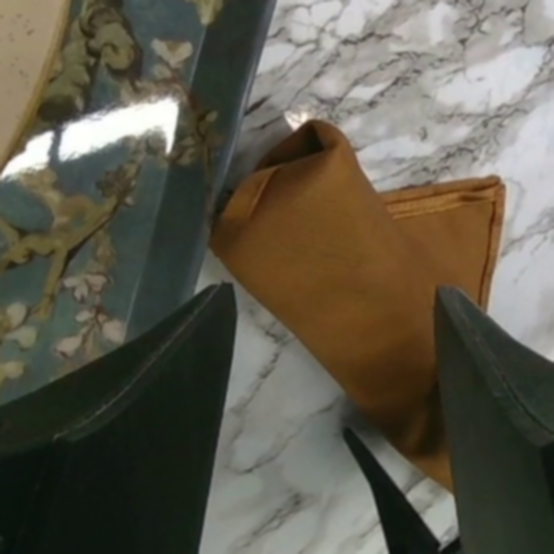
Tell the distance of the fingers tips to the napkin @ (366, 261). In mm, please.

106

